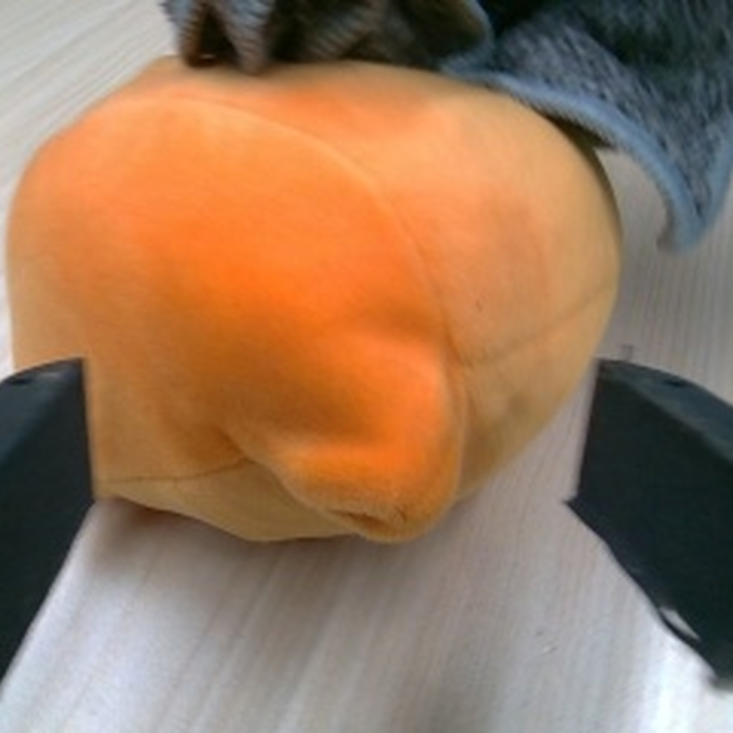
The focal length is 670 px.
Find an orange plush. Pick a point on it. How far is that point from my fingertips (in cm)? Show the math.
Where the fingertips would meet: pixel (337, 410), depth: about 11.4 cm
Orange plush: pixel (316, 242), depth: about 10.8 cm
Forward = object depth - fingertip depth = 10.8 - 11.4 = -0.6 cm
Right of the fingertips: about -0.4 cm
Down from the fingertips: about -2.7 cm
Straight-line distance = sqrt(forward^2 + right^2 + down^2) = sqrt((-0.6)^2 + (-0.4)^2 + (-2.7)^2) = 2.8 cm
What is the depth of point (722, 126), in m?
0.135
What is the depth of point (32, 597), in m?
0.081
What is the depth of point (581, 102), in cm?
13.1
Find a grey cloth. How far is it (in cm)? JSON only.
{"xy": [645, 68], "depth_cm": 13.4}
